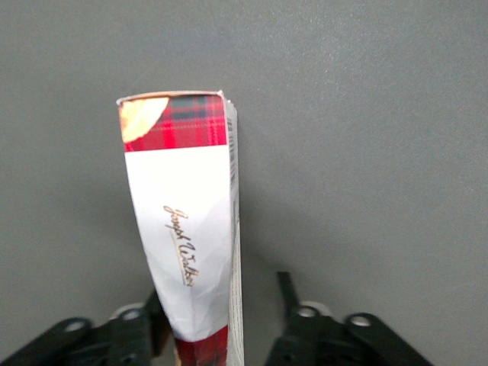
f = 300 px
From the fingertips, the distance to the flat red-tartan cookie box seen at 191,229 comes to 7.1 centimeters.
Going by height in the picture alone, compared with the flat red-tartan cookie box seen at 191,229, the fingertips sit lower.
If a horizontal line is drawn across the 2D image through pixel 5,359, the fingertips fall above it.
